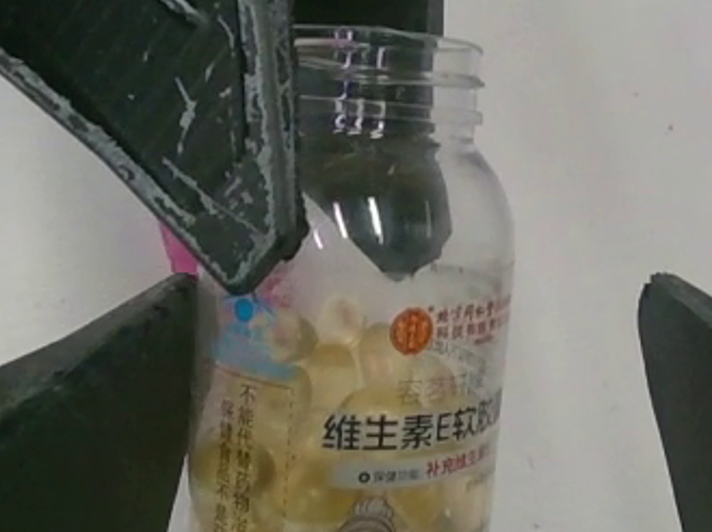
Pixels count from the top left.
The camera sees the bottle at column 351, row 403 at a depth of 111 mm.
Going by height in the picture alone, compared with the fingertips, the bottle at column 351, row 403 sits lower.
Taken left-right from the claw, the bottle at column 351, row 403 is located 9 mm to the left.
